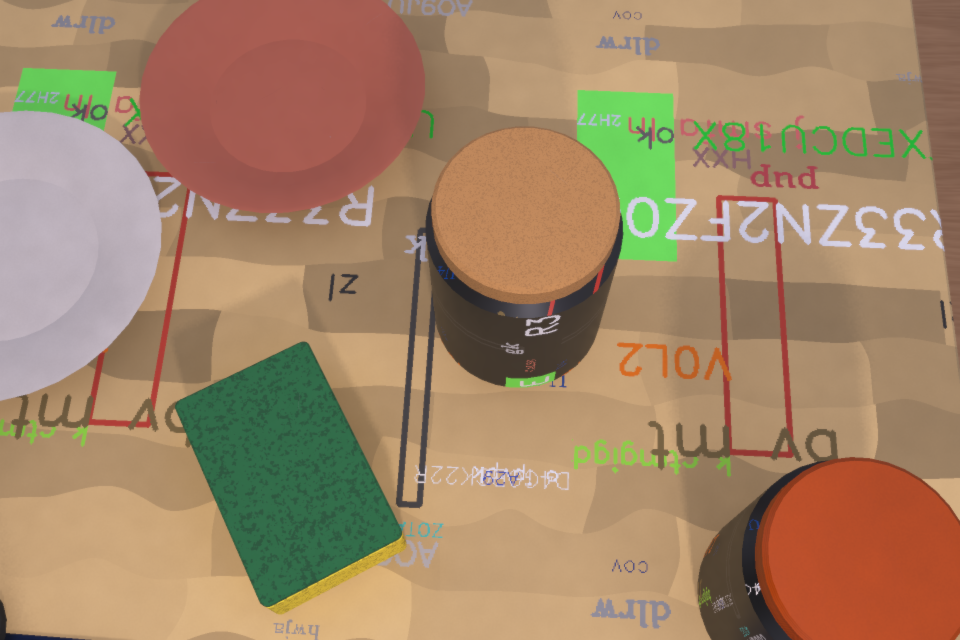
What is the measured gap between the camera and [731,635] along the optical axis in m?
0.456

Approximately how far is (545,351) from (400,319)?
10.2cm

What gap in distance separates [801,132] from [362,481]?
0.326m

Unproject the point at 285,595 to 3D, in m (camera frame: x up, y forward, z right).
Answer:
(-0.125, 0.470, -0.088)

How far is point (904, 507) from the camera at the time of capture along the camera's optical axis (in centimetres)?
40.3

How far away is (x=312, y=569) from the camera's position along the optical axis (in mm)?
474

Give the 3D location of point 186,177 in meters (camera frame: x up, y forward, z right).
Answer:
(0.078, 0.570, -0.161)

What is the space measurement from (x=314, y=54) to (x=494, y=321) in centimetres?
25.0

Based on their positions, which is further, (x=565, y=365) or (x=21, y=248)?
(x=21, y=248)

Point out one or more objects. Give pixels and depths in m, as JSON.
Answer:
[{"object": "plate", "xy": [281, 99], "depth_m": 0.608}, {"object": "jar", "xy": [522, 254], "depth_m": 0.439}]

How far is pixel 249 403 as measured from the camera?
50.3 cm

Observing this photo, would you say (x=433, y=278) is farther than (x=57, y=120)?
No

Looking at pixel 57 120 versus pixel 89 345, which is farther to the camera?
pixel 57 120

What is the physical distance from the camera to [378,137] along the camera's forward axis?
0.589 metres

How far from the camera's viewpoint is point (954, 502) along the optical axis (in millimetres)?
523

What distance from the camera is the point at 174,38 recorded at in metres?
0.606

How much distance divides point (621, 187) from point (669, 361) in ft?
0.351

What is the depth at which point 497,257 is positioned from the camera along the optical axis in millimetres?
438
